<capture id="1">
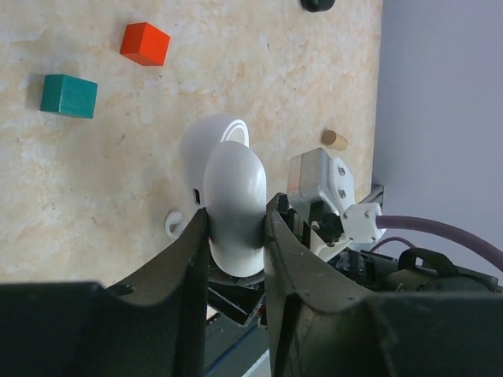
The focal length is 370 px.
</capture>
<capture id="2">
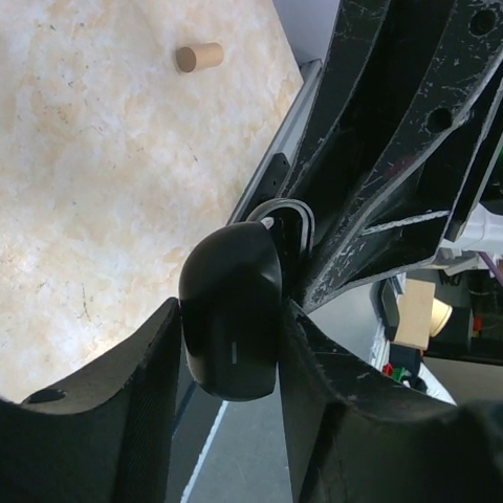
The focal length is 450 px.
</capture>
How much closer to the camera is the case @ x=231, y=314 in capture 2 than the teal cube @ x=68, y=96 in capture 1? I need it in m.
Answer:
0.109 metres.
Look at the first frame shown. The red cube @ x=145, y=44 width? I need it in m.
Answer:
0.036 metres.
